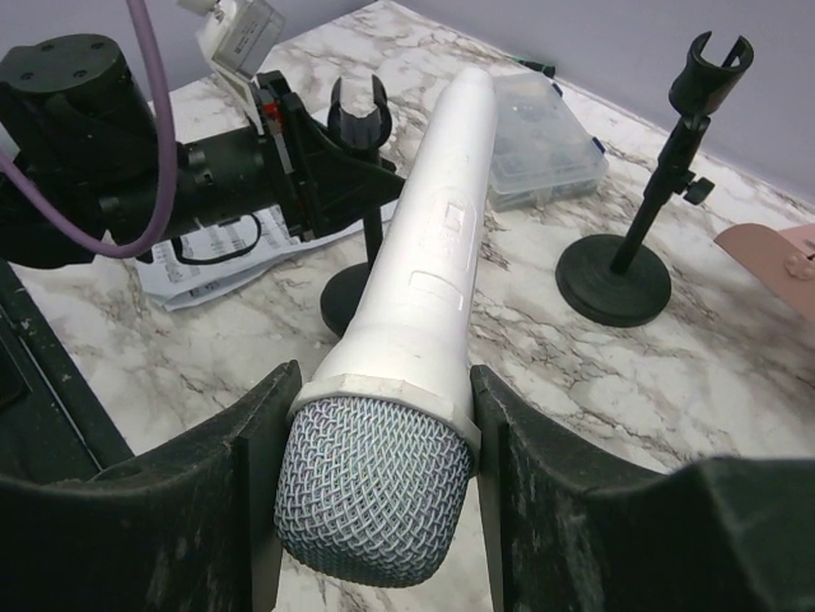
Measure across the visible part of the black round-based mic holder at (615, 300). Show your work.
Real size ~ 10.9 cm
Edges: (559, 261), (667, 301)
Size in the image = sqrt((667 - 559)**2 + (301 - 261)**2) = 115 px
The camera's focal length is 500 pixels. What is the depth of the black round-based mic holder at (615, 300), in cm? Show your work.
Depth = focal length * real size / size in the image = 500 * 10.9 / 115 = 47.4 cm
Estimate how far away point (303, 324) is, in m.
0.484
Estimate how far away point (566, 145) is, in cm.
56.9
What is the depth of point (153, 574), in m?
0.062
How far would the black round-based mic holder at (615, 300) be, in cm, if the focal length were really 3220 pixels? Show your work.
Depth = focal length * real size / size in the image = 3220 * 10.9 / 115 = 305.2 cm
